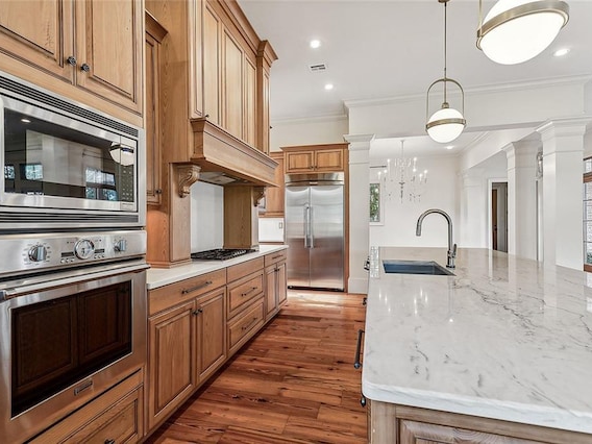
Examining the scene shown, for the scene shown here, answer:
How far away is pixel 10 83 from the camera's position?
98 centimetres

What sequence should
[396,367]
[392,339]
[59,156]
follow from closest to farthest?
[396,367] < [392,339] < [59,156]

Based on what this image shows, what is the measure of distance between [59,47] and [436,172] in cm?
822

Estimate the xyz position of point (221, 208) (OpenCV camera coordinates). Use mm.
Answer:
(-823, -144, 3514)

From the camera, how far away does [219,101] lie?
8.46 feet

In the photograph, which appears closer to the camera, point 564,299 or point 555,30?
point 564,299

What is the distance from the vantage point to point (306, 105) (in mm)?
5033

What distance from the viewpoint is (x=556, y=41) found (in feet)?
10.8

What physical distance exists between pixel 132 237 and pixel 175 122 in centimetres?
105

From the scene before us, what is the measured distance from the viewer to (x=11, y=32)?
1.00 meters

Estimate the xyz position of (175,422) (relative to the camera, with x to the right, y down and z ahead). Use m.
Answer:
(-0.70, 1.16, 1.84)

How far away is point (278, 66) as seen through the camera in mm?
3830

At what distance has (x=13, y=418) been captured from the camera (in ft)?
3.21

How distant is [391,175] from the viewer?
8239 mm

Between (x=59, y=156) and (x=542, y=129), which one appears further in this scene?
(x=542, y=129)

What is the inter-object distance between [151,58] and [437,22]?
98.8 inches

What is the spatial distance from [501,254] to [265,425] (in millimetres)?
2224

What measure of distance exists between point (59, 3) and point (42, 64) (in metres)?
0.25

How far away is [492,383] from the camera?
0.60m

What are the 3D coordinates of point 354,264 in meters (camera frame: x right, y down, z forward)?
(0.93, 0.67, 5.10)

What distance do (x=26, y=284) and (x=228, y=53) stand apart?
2414 mm

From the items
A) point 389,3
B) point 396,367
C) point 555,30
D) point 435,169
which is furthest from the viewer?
point 435,169

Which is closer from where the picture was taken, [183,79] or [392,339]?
[392,339]
